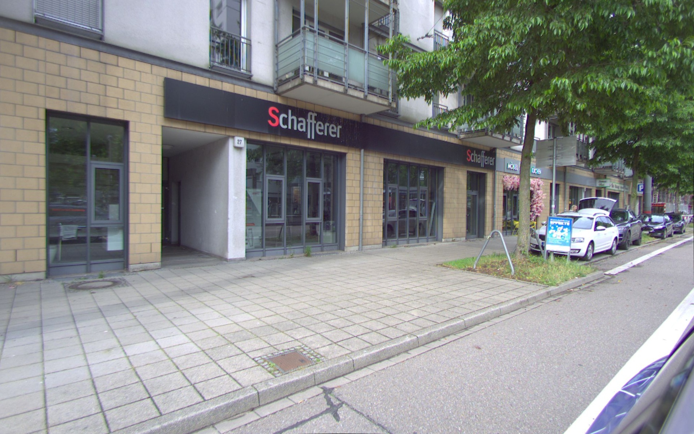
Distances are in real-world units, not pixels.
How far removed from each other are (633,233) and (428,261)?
11212 mm

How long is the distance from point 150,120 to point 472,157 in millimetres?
12414

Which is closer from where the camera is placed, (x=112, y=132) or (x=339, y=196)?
(x=112, y=132)

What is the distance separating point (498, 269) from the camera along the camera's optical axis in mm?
8427

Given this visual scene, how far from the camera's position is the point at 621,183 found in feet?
105

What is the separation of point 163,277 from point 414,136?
933 centimetres

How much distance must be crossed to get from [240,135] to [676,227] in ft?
89.5

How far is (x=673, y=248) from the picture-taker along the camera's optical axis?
14722 mm

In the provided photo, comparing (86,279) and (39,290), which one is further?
(86,279)

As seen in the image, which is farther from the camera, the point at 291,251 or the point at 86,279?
the point at 291,251

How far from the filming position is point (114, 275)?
696 cm

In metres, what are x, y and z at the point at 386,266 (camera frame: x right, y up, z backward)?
(1.06, -1.23, -8.55)

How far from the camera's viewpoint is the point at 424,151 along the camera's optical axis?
1335cm

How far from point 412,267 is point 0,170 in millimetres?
8064

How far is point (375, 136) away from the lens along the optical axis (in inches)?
458

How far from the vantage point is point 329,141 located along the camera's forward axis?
34.4ft

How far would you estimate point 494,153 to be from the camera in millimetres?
16922

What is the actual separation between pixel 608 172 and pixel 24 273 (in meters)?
35.3

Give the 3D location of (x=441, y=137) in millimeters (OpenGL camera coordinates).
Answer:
(3917, 2860, -14225)

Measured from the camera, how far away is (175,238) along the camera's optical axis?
1262 centimetres

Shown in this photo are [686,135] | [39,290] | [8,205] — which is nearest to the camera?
[39,290]

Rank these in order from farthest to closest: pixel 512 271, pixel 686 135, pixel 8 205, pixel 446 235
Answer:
pixel 686 135
pixel 446 235
pixel 512 271
pixel 8 205

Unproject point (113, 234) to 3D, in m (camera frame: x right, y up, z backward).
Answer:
(-4.86, -0.44, -7.63)
